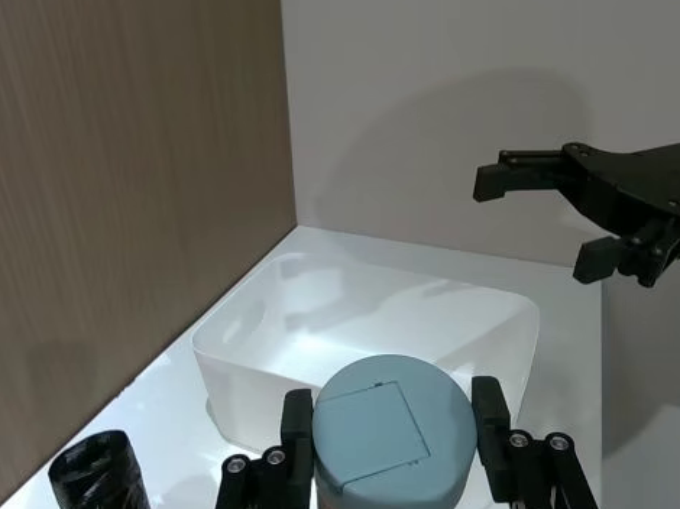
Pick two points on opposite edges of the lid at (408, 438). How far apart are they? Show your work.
Real size ~ 4.8 cm
Endpoints: (314, 443), (476, 436)
Apparent size = sqrt((476 - 314)**2 + (443 - 436)**2) = 162 px
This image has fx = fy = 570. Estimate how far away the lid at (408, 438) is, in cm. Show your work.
Depth = focal length * real size / apparent size = 570 * 4.8 / 162 = 16.9 cm
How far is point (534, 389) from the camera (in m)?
0.645
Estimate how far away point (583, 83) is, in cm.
74.4
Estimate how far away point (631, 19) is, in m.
0.694
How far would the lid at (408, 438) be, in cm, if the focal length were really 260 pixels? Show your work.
Depth = focal length * real size / apparent size = 260 * 4.8 / 162 = 7.7 cm
